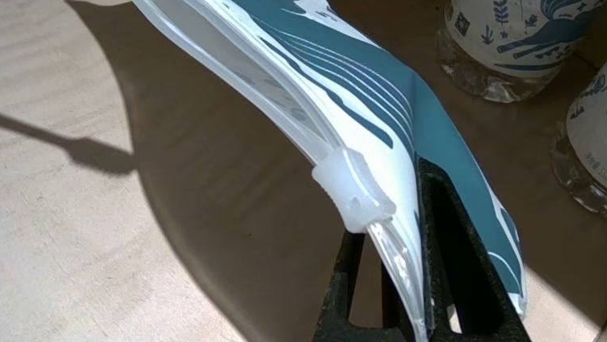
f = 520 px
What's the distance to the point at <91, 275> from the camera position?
About 19.8 centimetres

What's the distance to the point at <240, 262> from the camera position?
About 20.8 centimetres

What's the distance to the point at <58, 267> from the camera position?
About 19.8 centimetres

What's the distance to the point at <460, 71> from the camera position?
About 26.8 centimetres

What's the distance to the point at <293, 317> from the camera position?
About 19.8 centimetres

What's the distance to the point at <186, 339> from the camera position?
About 18.9 centimetres

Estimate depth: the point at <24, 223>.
About 20.6 centimetres

